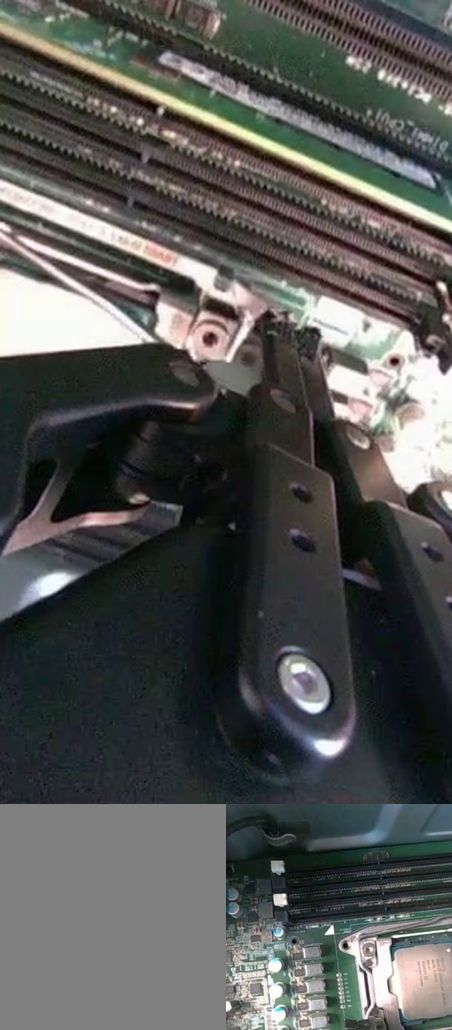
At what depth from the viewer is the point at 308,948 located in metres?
0.17

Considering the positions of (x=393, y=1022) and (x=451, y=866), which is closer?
(x=393, y=1022)

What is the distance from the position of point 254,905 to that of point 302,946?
0.04 m

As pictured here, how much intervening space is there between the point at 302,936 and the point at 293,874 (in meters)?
0.04

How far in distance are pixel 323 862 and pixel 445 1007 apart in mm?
119

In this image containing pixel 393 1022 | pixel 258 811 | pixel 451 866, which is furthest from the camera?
pixel 451 866

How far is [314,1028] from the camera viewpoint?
0.525 feet

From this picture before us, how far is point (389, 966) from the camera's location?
167 millimetres

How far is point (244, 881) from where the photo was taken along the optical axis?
18.1 centimetres

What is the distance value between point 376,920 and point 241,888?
0.295 ft

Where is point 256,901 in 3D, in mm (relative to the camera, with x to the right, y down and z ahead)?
(-53, -10, 179)

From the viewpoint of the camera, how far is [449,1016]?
16.5 centimetres

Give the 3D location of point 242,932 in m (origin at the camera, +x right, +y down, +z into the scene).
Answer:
(-0.061, 0.010, 0.175)

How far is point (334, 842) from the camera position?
184 mm

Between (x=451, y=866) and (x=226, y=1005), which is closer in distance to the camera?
(x=226, y=1005)

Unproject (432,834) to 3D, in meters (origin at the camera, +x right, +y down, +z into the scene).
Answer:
(0.062, -0.054, 0.183)

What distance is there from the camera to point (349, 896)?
7.03 inches

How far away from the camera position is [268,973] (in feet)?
0.56

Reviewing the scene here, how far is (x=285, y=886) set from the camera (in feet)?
0.54

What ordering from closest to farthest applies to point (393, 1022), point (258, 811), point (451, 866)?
1. point (258, 811)
2. point (393, 1022)
3. point (451, 866)

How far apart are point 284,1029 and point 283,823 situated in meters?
0.12

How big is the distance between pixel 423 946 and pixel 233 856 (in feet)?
0.44
